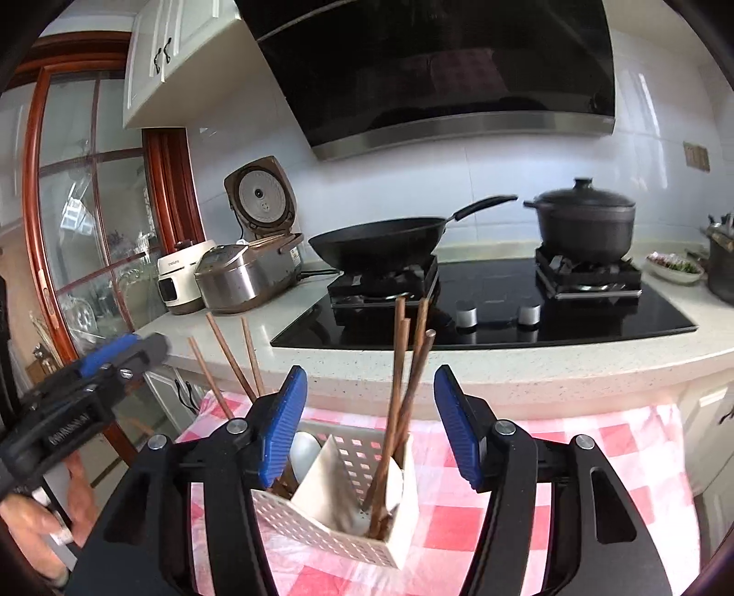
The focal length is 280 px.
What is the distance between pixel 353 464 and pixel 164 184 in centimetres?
141.7

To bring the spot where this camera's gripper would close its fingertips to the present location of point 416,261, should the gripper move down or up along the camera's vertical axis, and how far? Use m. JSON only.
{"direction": "up", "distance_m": 0.120}

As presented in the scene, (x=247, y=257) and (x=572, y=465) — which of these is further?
(x=247, y=257)

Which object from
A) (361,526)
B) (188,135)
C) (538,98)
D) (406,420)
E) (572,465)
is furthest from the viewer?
(188,135)

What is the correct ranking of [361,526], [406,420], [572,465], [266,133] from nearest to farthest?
[572,465] < [406,420] < [361,526] < [266,133]

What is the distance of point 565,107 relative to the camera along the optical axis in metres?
0.462

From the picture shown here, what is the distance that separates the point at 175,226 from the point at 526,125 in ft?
4.741

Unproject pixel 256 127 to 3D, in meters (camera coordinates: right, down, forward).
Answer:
(-0.427, -0.671, 0.870)

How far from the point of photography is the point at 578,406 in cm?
28.8

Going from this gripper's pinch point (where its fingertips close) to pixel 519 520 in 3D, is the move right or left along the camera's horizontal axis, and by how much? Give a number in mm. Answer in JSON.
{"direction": "right", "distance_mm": 33}

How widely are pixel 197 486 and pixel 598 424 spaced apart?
594 millimetres

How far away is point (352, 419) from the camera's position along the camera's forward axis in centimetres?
42.0

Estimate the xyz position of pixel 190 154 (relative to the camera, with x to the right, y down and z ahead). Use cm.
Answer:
(-85.3, -71.3, 101.8)

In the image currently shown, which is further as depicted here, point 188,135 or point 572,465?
point 188,135

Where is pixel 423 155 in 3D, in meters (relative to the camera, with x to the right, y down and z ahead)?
(0.164, -0.443, 0.755)

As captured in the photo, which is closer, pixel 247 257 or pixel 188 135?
pixel 247 257

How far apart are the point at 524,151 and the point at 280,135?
816 millimetres

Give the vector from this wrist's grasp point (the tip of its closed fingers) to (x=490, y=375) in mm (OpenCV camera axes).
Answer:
(149, 52, 189)

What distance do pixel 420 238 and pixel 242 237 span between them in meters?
0.841

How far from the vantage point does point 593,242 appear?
0.379 metres

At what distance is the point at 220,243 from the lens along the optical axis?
3.803 feet

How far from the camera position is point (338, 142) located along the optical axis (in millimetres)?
719

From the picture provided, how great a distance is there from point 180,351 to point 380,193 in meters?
0.729

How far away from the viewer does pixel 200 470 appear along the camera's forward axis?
0.062 m

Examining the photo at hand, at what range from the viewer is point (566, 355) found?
12.07 inches

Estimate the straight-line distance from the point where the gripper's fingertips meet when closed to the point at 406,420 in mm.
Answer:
77

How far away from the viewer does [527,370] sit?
30.7 centimetres
